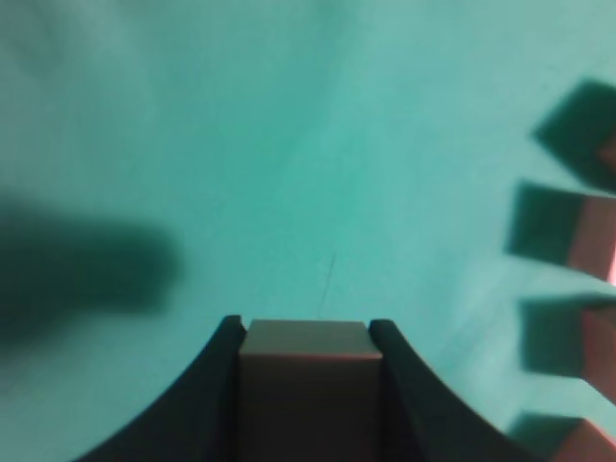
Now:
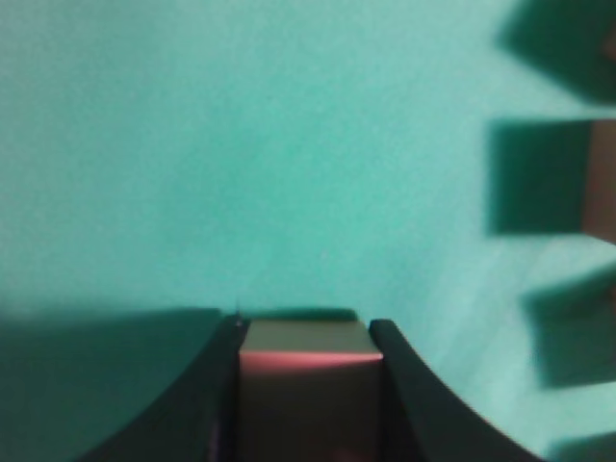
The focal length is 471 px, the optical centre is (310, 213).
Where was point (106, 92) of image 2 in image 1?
[291, 114]
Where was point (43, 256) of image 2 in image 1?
[227, 201]
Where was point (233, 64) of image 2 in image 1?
[369, 114]
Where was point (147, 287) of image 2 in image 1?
[283, 235]
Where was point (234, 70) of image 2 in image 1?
[369, 117]
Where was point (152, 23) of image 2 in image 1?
[329, 81]
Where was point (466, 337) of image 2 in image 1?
[477, 319]
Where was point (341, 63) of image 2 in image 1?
[434, 126]
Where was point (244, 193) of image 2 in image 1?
[356, 191]
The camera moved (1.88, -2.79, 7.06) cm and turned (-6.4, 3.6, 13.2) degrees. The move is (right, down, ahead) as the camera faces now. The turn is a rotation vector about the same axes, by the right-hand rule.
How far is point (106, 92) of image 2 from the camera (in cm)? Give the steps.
Same point in image 1: (291, 114)
Lens distortion: small
With the camera's turn undone = (291, 114) rotated by (6.4, -3.6, -13.2) degrees = (231, 68)
Parallax in x = 231 - 106 = 125 px
Pixels from centre = 231 - 310 = -79 px
Depth = (focal length * move right - pixels from centre * move ahead) / parallax = (471 * 1.88 - (-79) * 7.06) / 125 = (885.48 - (-557.74)) / 125 = 1443.22 / 125 = 11.5 cm
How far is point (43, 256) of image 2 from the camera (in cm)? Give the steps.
Same point in image 1: (227, 201)
Lens distortion: small
With the camera's turn undone = (227, 201) rotated by (6.4, -3.6, -13.2) degrees = (189, 171)
Parallax in x = 189 - 43 = 146 px
Pixels from centre = 189 - 310 = -121 px
Depth = (focal length * move right - pixels from centre * move ahead) / parallax = (471 * 1.88 - (-121) * 7.06) / 146 = (885.48 - (-854.26)) / 146 = 1739.74 / 146 = 11.9 cm
